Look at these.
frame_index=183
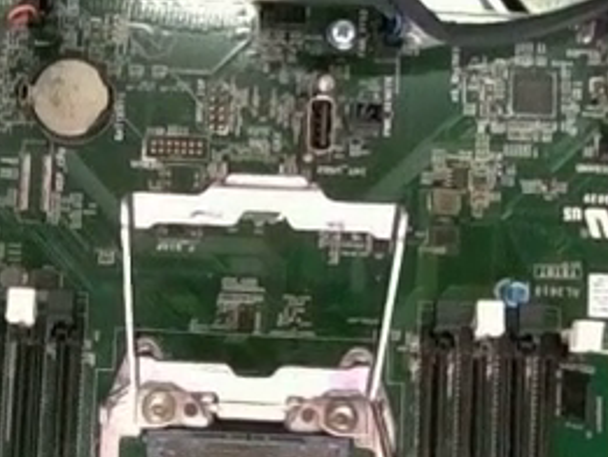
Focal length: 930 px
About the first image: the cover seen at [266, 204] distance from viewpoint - 24 cm
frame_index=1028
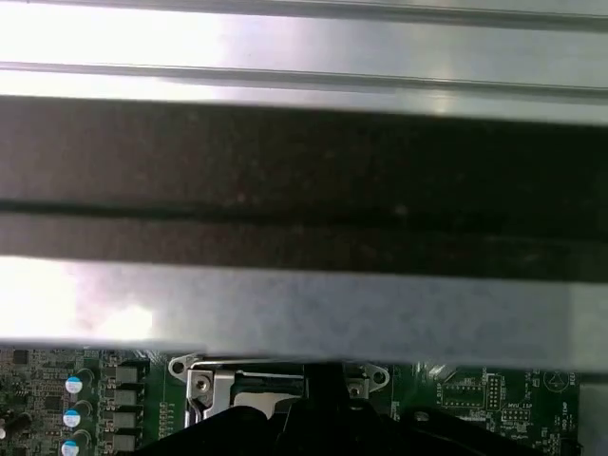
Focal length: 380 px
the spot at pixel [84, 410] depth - 17 cm
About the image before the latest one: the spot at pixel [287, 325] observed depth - 24 cm
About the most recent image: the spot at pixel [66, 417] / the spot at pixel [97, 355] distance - 3 cm
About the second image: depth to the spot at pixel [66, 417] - 16 cm
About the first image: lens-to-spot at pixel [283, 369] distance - 23 cm
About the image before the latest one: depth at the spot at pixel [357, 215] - 24 cm
